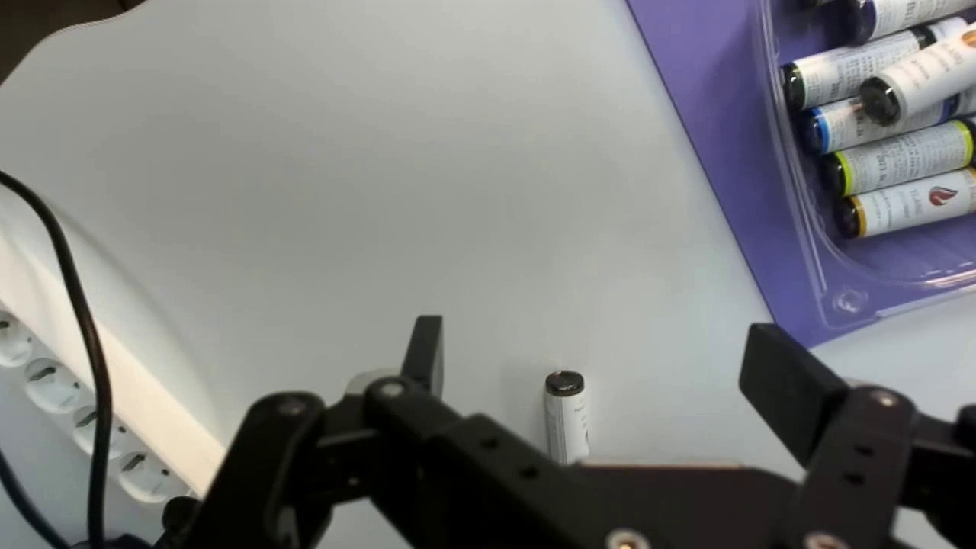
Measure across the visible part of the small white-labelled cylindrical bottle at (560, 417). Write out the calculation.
True size ≈ 2.7 cm
Endpoints: (544, 418), (588, 416)
Apparent size = √((588 - 544)² + (418 - 416)²) = 44 px
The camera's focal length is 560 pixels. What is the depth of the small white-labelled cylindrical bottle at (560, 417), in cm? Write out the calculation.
Depth = focal length · true size / apparent size = 560 · 2.7 / 44 = 34.4 cm
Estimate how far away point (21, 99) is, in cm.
34.6
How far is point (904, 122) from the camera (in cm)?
26.3
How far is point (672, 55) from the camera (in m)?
0.290
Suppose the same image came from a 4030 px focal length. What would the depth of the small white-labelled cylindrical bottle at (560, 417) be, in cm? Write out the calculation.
Depth = focal length · true size / apparent size = 4030 · 2.7 / 44 = 247.3 cm
